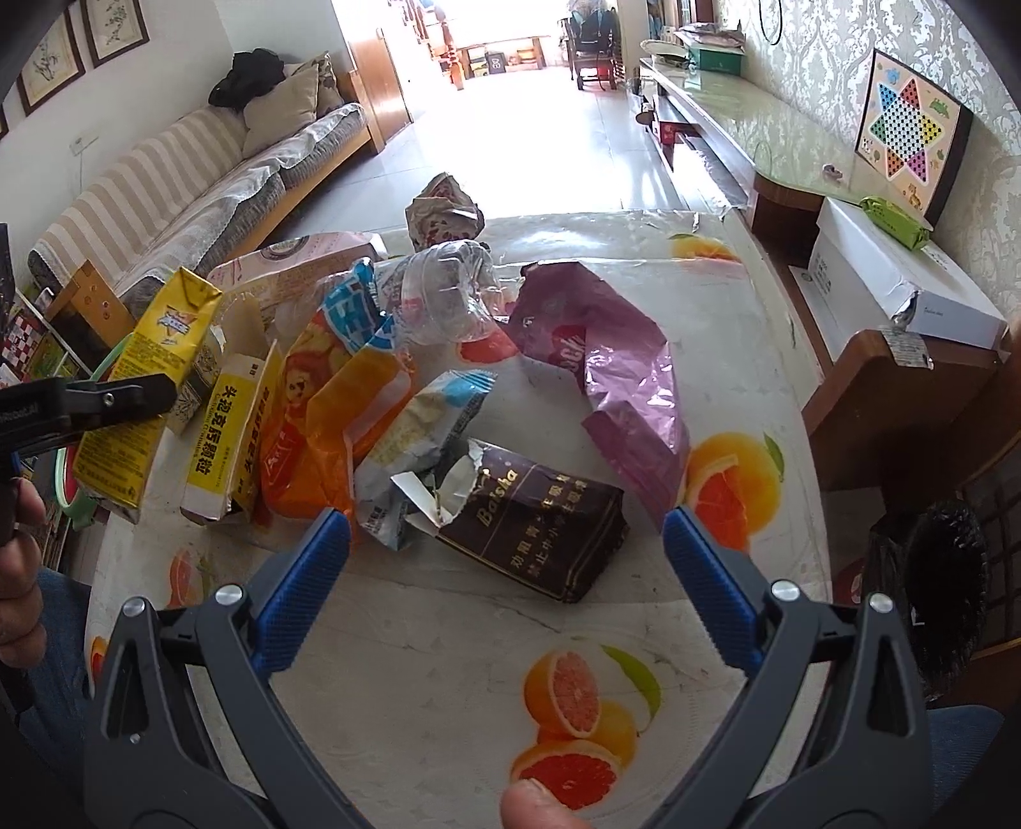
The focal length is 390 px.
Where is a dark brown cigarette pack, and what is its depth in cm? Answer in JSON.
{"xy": [536, 522], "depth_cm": 14.3}
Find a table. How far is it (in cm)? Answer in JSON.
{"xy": [446, 669], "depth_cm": 13.5}
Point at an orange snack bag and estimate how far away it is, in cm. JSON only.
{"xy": [332, 420], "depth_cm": 17.0}
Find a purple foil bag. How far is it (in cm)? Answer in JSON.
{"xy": [607, 370], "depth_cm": 16.2}
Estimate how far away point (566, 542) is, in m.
0.139
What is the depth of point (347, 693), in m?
0.131
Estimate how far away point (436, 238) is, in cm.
24.3
